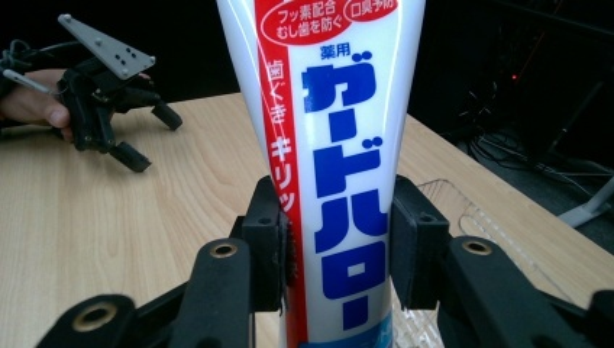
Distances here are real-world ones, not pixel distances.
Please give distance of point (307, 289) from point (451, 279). Approximately 36 mm
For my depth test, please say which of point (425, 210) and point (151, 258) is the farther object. Point (151, 258)
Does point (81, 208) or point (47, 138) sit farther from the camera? Point (47, 138)
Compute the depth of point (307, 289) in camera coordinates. Approximately 84 mm
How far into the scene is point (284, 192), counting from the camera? Approximately 79 mm
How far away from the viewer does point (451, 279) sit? Approximately 67 mm
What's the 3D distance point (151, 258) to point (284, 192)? Approximately 262 mm
